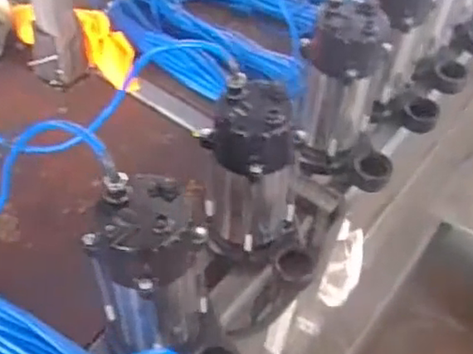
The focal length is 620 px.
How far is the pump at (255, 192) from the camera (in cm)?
74.0
